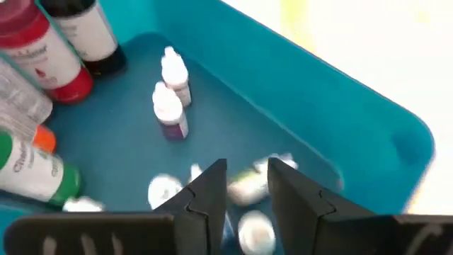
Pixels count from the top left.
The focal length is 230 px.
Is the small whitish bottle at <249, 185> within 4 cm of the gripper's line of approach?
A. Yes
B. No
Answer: A
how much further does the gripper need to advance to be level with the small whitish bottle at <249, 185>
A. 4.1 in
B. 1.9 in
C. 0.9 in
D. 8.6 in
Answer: C
